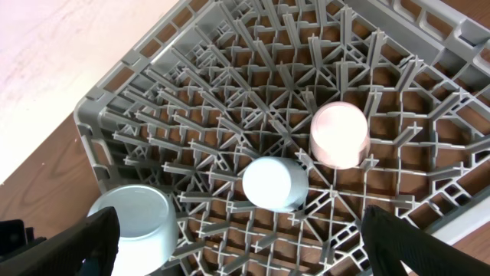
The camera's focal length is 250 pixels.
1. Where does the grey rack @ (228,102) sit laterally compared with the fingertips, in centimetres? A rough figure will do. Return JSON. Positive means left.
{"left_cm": 3}
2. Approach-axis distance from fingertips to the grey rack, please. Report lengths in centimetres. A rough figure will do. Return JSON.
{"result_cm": 34}
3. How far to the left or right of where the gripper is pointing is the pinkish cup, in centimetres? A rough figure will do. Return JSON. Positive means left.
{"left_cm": -10}
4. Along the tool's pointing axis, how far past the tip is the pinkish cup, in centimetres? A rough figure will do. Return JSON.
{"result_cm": 17}
